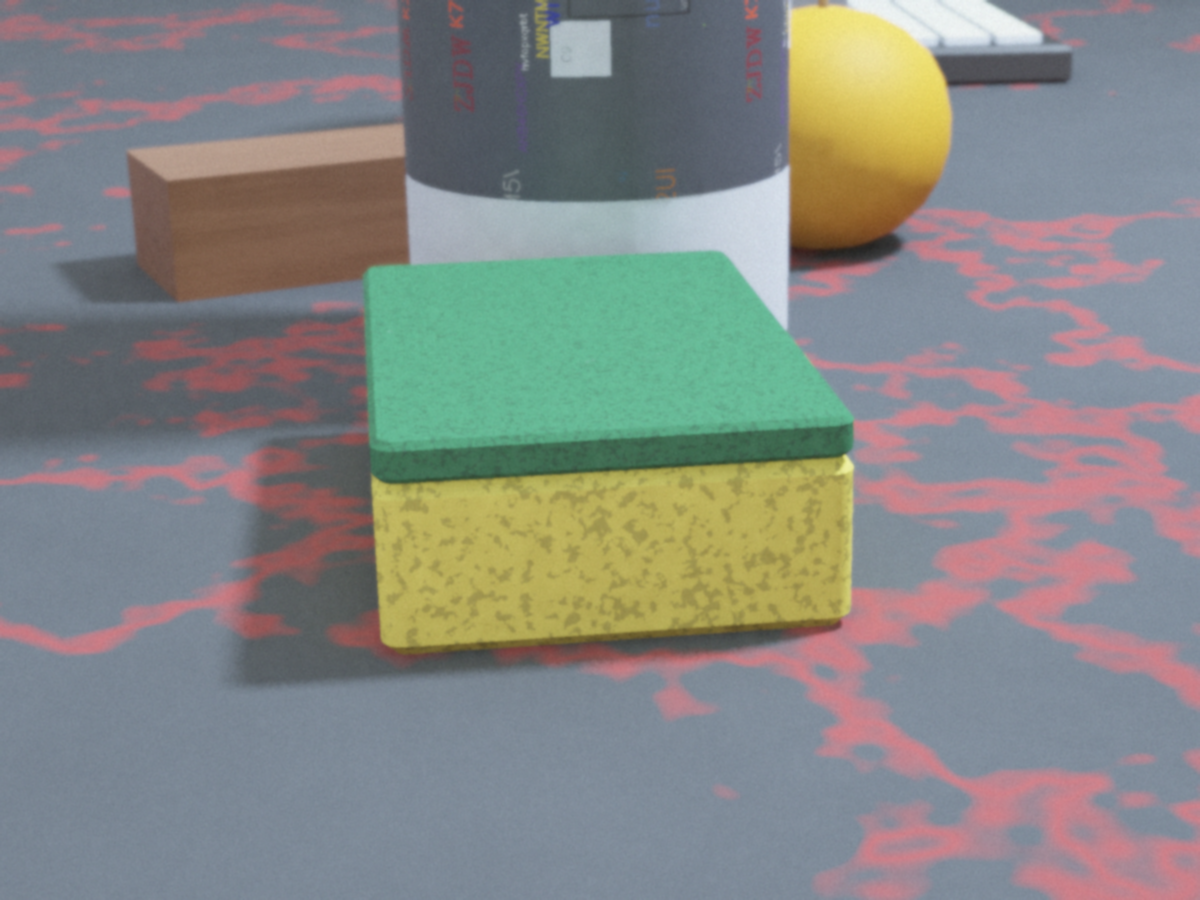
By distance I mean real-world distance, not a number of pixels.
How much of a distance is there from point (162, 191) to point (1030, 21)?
551 millimetres

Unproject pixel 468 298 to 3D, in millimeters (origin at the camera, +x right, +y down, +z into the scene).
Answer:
(-22, -25, 338)

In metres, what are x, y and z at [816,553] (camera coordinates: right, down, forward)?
(0.030, 0.014, 0.279)

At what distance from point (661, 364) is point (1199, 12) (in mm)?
706

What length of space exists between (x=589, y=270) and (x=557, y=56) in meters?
0.039

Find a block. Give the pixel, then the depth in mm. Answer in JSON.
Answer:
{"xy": [270, 211], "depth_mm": 467}

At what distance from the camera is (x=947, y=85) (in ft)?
2.420

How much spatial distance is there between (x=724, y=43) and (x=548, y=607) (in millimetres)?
133

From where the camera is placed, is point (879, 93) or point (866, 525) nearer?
point (866, 525)

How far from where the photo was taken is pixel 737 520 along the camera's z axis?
276 millimetres

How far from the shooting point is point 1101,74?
75.8cm

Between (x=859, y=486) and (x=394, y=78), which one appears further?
(x=394, y=78)

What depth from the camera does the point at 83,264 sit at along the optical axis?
0.502m

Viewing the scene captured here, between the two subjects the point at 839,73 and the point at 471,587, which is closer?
the point at 471,587

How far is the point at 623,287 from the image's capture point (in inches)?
13.51

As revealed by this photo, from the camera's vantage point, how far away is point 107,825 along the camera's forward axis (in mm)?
236

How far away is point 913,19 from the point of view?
2.639 feet

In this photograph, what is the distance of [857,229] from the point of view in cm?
48.3
